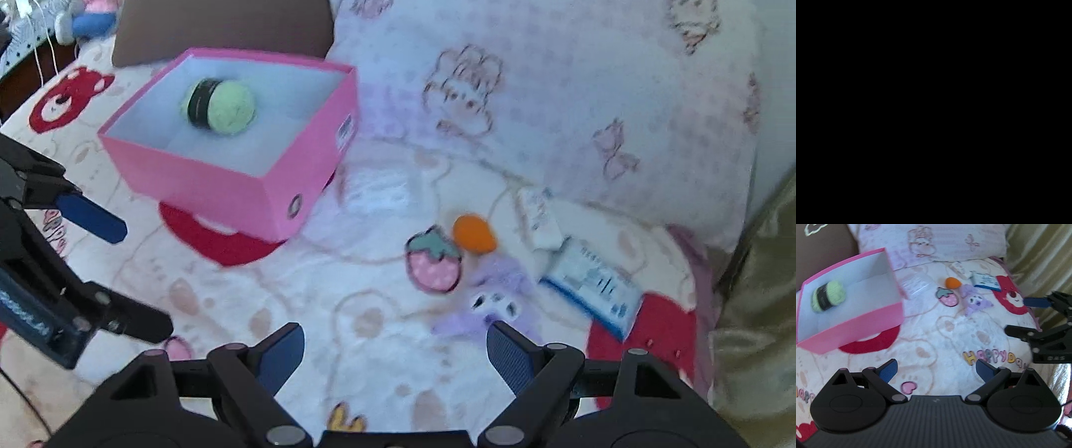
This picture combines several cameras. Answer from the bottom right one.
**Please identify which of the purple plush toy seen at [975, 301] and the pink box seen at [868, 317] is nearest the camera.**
pink box

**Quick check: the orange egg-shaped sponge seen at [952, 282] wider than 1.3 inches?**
Yes.

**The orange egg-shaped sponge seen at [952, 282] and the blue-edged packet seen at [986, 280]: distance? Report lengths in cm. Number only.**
15.4

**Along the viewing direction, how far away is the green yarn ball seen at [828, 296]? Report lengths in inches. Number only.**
10.1

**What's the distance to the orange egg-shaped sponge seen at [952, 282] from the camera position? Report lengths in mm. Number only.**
393

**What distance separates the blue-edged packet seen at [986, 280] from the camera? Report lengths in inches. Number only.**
17.5

